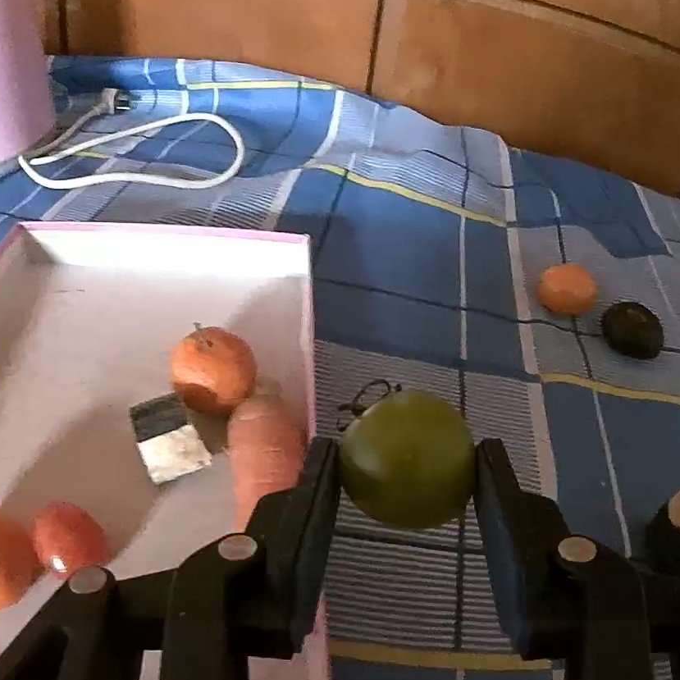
> Suppose I mirror this picture across its vertical axis. Would the small dark-and-white block at 169,439 then appear on the right or left?
right
> Which object has less sideways clearance from the picture's left border, the green round fruit at 407,458 or the small dark-and-white block at 169,439?
the small dark-and-white block
> If I'm facing the camera, should I look to my left or right of the small red fruit at 70,537 to find the green round fruit at 407,458?
left
> Assuming identical actual sizes, which would cover more pixels: the small dark-and-white block at 169,439 or the green round fruit at 407,458?
the green round fruit
> Does reaching the small dark-and-white block at 169,439 with the camera take a longer move than reaching the green round fruit at 407,458?
yes
> If the camera pans steadily, which direction, right or left, makes the small red fruit at 70,537 drop out of view soonest?
right
